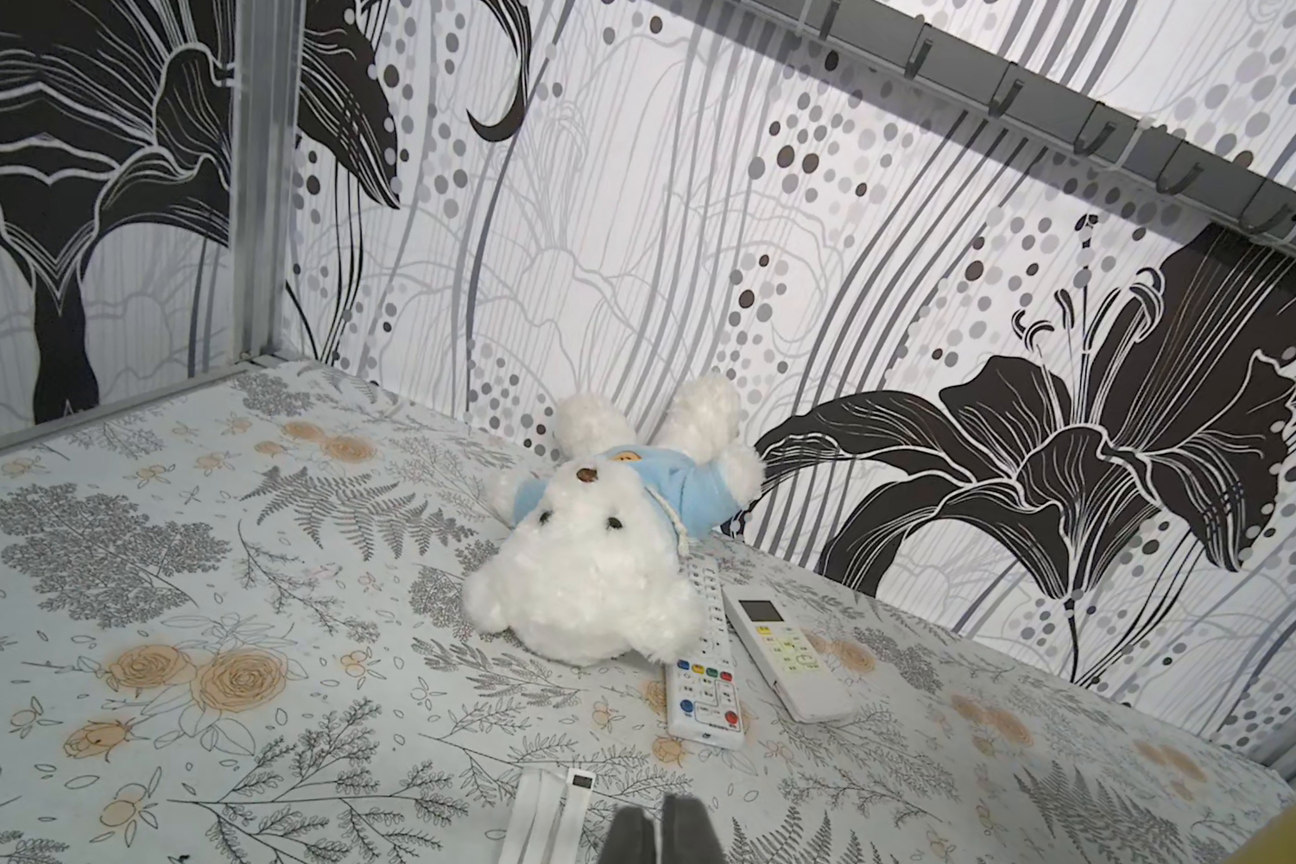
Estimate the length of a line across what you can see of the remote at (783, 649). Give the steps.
Actual size ≈ 12.6 cm
Opposite edges: (740, 586), (831, 720)
Size in pixels = √((831 − 740)² + (720 − 586)²) = 162 px
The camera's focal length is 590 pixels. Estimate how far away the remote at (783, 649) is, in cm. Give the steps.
Depth = focal length × actual size ÷ size in pixels = 590 × 12.6 ÷ 162 = 45.9 cm
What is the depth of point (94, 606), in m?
0.30
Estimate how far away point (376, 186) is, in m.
0.56
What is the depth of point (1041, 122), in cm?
43.8
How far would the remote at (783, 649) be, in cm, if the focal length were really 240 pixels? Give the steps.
Depth = focal length × actual size ÷ size in pixels = 240 × 12.6 ÷ 162 = 18.7 cm
